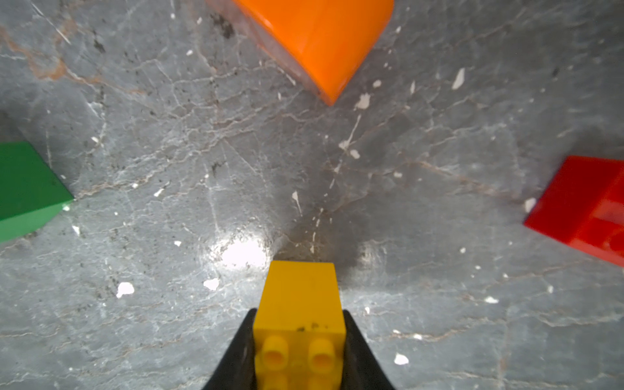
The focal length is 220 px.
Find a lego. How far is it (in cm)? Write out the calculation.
Pixel: (300, 331)
Edges: (253, 325), (344, 325)
Size in the image = 344 - 253 = 91 px
Actual size: about 3.2 cm
Depth = focal length * actual size / size in the image = 220 * 3.2 / 91 = 7.7 cm
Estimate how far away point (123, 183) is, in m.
0.107
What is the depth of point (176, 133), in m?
0.099
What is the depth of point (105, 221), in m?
0.113
